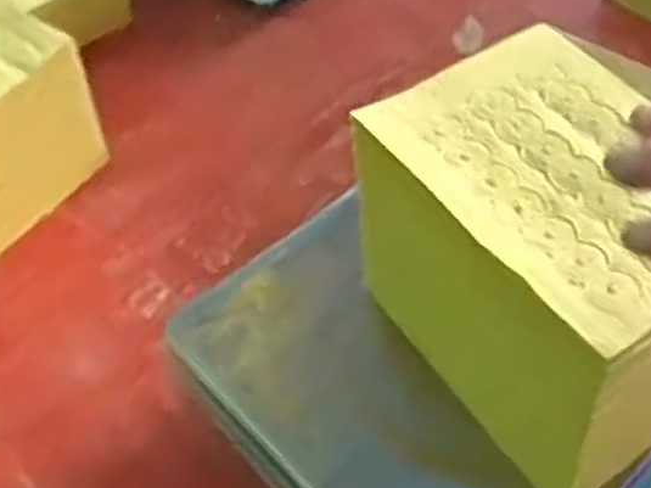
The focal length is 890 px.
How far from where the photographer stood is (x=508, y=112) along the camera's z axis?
40.0 centimetres

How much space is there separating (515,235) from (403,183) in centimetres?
5.6

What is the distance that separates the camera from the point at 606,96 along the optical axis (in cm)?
40.0

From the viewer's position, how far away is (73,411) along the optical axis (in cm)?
56.9

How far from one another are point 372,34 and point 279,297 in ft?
1.194

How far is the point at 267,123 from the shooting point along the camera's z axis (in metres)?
0.709

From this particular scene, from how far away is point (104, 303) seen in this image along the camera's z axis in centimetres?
61.8

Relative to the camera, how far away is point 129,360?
588mm

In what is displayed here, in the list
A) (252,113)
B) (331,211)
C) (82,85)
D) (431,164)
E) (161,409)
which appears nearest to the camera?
(431,164)

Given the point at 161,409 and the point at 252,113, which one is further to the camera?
the point at 252,113

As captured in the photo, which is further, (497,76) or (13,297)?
(13,297)

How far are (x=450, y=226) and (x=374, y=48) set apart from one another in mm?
433

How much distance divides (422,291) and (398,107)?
0.086 meters

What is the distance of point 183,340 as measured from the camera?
18.67 inches

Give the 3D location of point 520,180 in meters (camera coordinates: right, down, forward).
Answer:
(0.083, -0.027, 0.373)

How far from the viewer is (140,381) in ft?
1.901

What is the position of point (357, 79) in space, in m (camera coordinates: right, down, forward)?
(0.027, -0.138, 0.745)

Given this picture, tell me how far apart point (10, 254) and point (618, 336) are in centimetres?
45.2

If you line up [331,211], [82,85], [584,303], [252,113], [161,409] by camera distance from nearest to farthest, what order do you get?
[584,303], [331,211], [161,409], [82,85], [252,113]

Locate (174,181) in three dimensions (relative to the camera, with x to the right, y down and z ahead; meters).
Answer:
(-0.110, -0.046, 0.677)

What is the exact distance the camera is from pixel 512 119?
0.397 meters

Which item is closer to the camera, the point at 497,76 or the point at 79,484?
the point at 497,76
